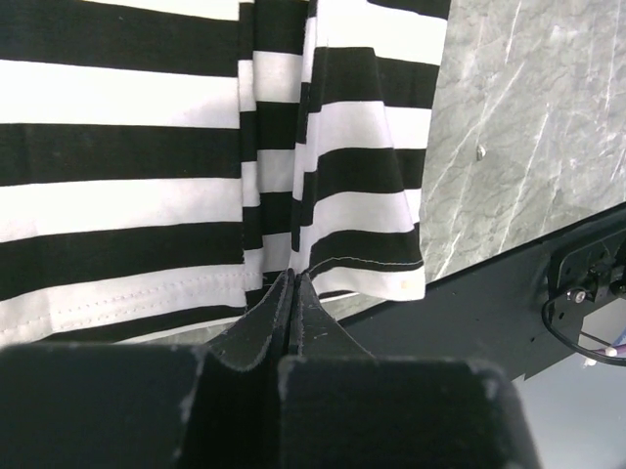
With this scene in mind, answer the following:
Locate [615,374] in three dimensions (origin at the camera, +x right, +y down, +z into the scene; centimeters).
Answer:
(32.2, 14.6, 40.1)

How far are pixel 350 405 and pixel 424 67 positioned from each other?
0.18 metres

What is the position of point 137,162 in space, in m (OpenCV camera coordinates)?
(-0.064, -0.027, 0.140)

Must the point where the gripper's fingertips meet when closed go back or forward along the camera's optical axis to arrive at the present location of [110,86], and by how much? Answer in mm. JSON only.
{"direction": "back", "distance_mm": 19}

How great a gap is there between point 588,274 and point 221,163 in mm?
293

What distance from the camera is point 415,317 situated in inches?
9.36

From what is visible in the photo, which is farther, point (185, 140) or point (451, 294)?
point (451, 294)

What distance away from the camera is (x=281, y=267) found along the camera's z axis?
179 millimetres

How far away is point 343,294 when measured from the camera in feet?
0.67

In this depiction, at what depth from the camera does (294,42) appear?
15.2cm

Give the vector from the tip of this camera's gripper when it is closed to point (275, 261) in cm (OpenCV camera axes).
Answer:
(-1.1, -0.6, 2.7)

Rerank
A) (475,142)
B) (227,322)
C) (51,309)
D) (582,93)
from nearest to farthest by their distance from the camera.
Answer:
(51,309), (227,322), (475,142), (582,93)

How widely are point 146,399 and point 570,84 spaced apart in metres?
0.29

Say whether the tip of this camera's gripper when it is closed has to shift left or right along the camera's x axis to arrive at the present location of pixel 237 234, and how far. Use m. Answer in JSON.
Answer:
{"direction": "left", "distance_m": 0.026}

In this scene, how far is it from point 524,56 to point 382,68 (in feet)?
0.34

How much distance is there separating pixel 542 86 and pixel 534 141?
0.105 ft

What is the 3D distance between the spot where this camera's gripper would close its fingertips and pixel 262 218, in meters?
0.04

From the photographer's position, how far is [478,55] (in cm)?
19.9

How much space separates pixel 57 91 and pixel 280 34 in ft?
0.27

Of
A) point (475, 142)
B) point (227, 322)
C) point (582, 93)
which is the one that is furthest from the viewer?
point (582, 93)

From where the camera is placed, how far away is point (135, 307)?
0.505 feet

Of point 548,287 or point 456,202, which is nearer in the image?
point 456,202

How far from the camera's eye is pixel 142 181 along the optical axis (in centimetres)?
14.2

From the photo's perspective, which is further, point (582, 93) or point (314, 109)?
point (582, 93)

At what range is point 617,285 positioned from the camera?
0.31 meters

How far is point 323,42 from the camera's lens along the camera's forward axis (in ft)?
0.49

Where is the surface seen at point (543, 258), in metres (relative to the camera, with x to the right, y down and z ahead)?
(0.170, 0.016, 0.278)
